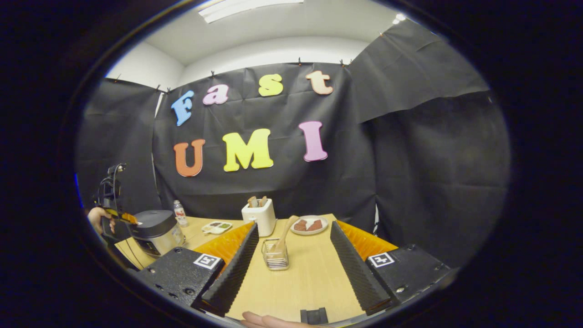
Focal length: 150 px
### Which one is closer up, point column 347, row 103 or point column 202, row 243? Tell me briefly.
Point column 202, row 243, by the look of it.

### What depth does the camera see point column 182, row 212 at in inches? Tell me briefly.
About 26.5 in.

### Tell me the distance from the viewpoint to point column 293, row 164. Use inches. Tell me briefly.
Estimated at 39.1 in.

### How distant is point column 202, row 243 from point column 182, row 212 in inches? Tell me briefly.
It comes to 11.8 in.

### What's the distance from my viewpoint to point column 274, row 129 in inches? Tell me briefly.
Approximately 40.3 in.

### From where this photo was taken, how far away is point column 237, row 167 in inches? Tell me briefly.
Depth: 38.7 in.

